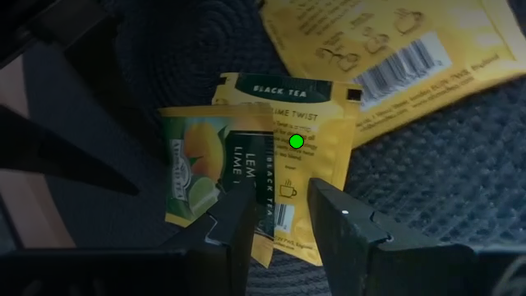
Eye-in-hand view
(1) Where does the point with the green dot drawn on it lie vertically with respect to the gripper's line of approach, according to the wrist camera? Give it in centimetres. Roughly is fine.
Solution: 2 centimetres up.
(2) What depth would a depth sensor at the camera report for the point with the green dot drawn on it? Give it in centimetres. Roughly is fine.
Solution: 11 centimetres.
